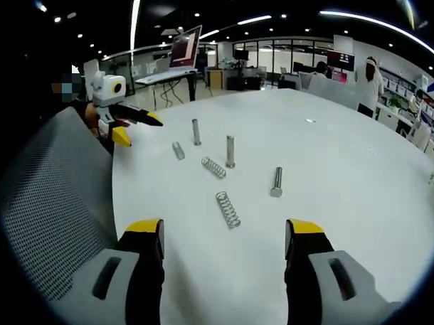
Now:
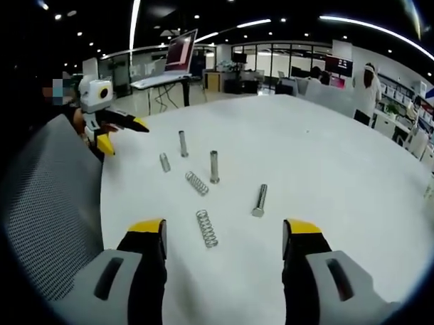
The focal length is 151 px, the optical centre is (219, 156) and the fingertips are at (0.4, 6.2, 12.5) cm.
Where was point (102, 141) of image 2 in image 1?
[118, 133]
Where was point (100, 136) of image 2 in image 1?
[116, 128]
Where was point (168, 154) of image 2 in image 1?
[181, 143]
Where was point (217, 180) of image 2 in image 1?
[233, 165]
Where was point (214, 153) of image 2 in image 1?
[230, 138]
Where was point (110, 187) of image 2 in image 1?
[124, 177]
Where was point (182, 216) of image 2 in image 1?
[199, 200]
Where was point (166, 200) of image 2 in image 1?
[183, 186]
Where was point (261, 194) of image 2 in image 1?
[277, 176]
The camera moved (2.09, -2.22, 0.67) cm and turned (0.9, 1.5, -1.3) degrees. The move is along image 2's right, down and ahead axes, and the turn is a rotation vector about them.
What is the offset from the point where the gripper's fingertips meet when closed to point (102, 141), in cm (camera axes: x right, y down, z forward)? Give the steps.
Same point in image 1: (118, 133)
Lens distortion: too large to triangulate
Depth ≈ 21.2 cm
Right of the camera ≈ -21.0 cm
Down from the camera ≈ -2.8 cm
Offset = (right, down, depth) − fingertips = (-21.0, -2.8, 21.2) − (0.4, 6.2, 12.5) = (-21.4, -9.0, 8.7) cm
Between the fingers? no
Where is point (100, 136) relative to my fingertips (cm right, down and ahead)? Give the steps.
Same point in image 1: (116, 128)
Lens distortion: too large to triangulate
Depth ≈ 21.4 cm
Right of the camera ≈ -21.9 cm
Down from the camera ≈ -3.8 cm
Offset = (right, down, depth) − fingertips = (-21.9, -3.8, 21.4) − (0.4, 6.2, 12.5) = (-22.3, -10.0, 8.9) cm
Between the fingers? no
